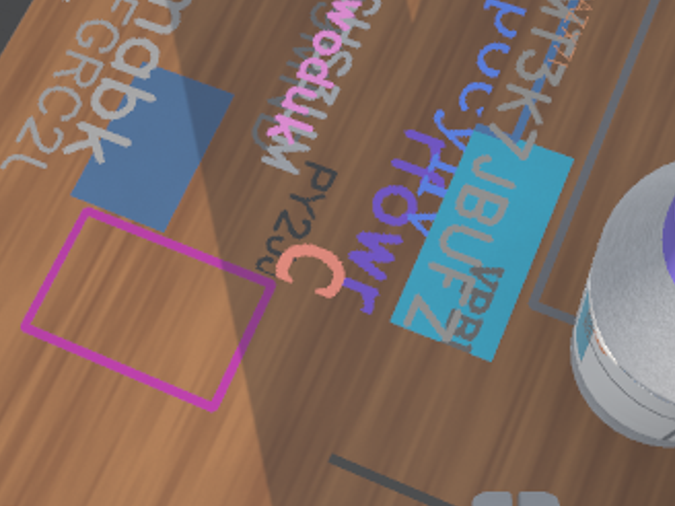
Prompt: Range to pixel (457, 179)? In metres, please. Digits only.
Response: 0.252

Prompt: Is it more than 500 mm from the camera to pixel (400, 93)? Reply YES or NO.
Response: NO

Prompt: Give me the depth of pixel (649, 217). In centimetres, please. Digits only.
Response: 15.3

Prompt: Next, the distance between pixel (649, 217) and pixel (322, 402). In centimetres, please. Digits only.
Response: 11.4

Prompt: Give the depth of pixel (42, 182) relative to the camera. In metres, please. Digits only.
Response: 0.275

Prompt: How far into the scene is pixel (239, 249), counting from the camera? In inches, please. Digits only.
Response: 10.1

